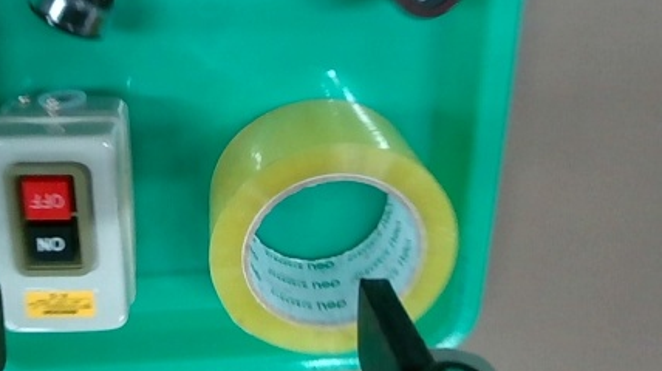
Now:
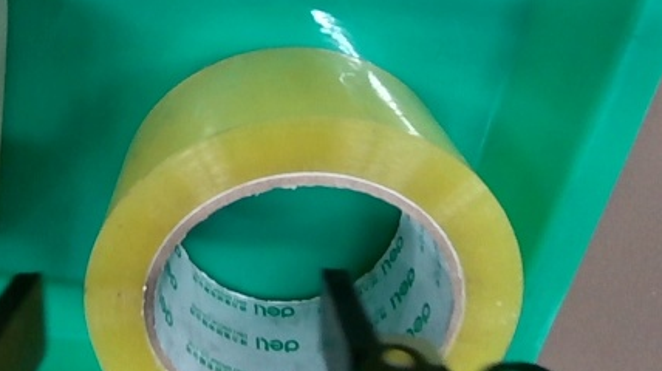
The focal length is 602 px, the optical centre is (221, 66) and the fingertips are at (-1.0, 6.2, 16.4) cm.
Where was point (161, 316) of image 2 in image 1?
[254, 275]
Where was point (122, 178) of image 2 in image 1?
[214, 200]
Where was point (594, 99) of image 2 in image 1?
[478, 103]
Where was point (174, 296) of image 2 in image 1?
[258, 264]
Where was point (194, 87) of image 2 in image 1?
[245, 137]
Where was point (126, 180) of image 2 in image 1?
[218, 201]
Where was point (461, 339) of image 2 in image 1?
[430, 254]
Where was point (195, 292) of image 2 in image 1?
[269, 261]
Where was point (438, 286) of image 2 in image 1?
[410, 226]
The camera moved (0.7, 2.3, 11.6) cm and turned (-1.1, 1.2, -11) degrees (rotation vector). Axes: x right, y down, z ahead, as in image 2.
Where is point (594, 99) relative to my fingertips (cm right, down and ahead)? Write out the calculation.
In image 1: (478, 103)
Lens distortion: small
With the camera's turn undone = (478, 103) rotated by (1.1, -1.2, 11) degrees = (452, 138)
Parallax in x = 452 - 594 = -142 px
Pixels from centre = 452 - 221 = 231 px
Depth = (focal length · move right - pixels from centre · move ahead) / parallax = (602 · 0.7 - 231 · 11.6) / (-142) = (421.4 - 2679.6) / (-142) = -2258.2 / (-142) = 15.9 cm
Right of the camera ≈ 10.0 cm
Down from the camera ≈ 0.9 cm
From the fingertips = (right, down, depth) - fingertips = (10.0, 0.9, 15.9) - (-1.0, 6.2, 16.4) = (11.0, -5.3, -0.5) cm
Is that point where the fingertips would close? no
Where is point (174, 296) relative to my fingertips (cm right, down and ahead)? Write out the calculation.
In image 1: (258, 264)
Lens distortion: small
With the camera's turn undone = (258, 264) rotated by (1.1, -1.2, 11) degrees = (208, 253)
Parallax in y = 253 - 296 = -43 px
Pixels from centre = 253 - 66 = 187 px
Depth = (focal length · move down - pixels from centre · move ahead) / parallax = (602 · 2.3 - 187 · 11.6) / (-43) = (1384.6 - 2169.2) / (-43) = -784.6 / (-43) = 18.2 cm
Right of the camera = (x - centre x) · depth / focal length = (174 - 221) · 18.2 / 602 = -1.4 cm
Down from the camera = (y - centre y) · depth / focal length = (296 - 66) · 18.2 / 602 = 7.0 cm
From the fingertips = (right, down, depth) - fingertips = (-1.4, 7.0, 18.2) - (-1.0, 6.2, 16.4) = (-0.4, 0.8, 1.8) cm
Is that point where the fingertips would close? no
